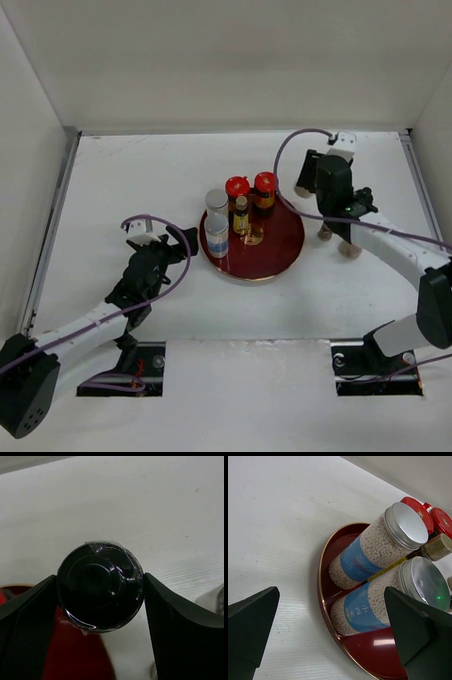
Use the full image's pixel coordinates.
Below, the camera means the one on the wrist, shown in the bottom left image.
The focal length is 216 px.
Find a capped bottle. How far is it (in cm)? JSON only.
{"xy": [99, 584], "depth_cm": 12.5}
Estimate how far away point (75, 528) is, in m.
0.38
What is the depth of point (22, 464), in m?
0.45
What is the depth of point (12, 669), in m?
0.08
